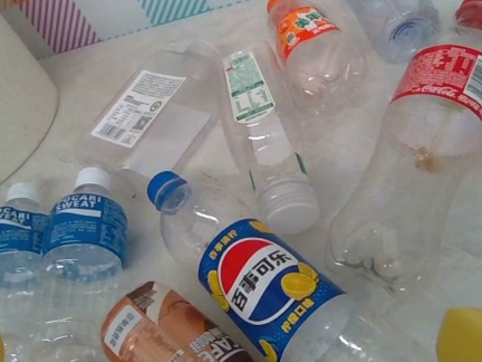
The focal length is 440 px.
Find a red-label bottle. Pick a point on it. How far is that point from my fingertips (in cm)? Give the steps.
Where the fingertips would meet: pixel (218, 333), depth ≈ 9.3 cm
Red-label bottle: pixel (440, 88), depth ≈ 26.8 cm
Ahead = object depth - fingertip depth = 26.8 - 9.3 = 17.5 cm
Right of the fingertips ≈ 13.9 cm
Down from the fingertips ≈ -8.4 cm
Distance = √(ahead² + right² + down²) = √(17.5² + 13.9² + (-8.4)²) = 23.9 cm
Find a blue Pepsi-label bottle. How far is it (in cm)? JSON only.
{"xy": [267, 284], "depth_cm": 24.0}
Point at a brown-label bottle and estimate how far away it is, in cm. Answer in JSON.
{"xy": [183, 356], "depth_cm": 23.7}
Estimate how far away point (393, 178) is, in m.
0.255
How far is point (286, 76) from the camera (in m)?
0.358
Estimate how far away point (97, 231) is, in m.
0.327
